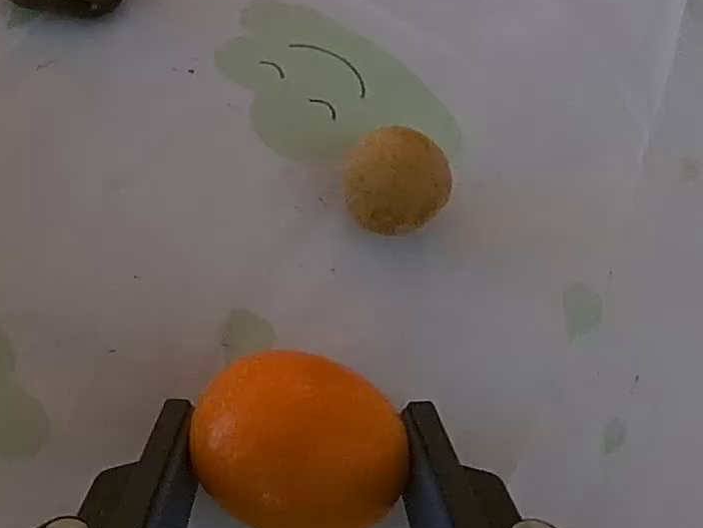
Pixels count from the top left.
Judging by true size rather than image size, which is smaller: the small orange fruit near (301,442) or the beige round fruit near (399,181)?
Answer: The beige round fruit
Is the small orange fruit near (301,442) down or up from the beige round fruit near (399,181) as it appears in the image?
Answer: Down
